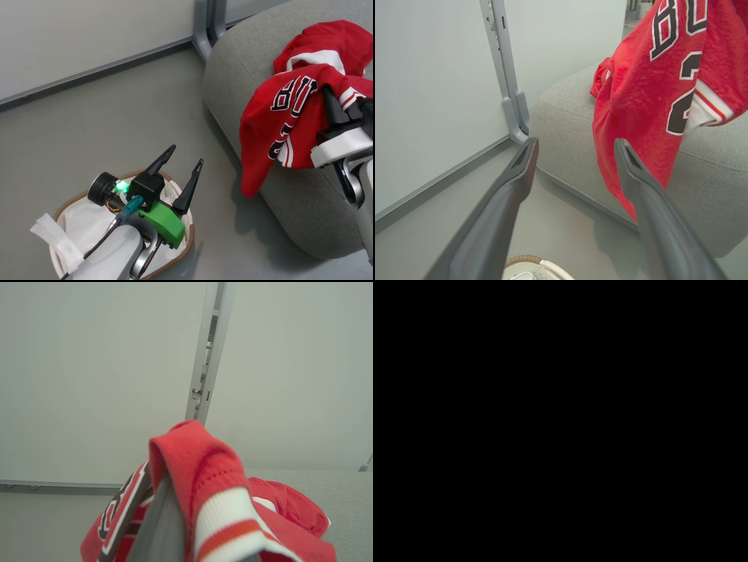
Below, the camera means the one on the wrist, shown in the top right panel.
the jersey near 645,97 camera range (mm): 207
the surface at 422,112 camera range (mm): 522
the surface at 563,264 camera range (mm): 481
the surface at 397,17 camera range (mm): 409
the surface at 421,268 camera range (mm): 482
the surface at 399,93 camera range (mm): 466
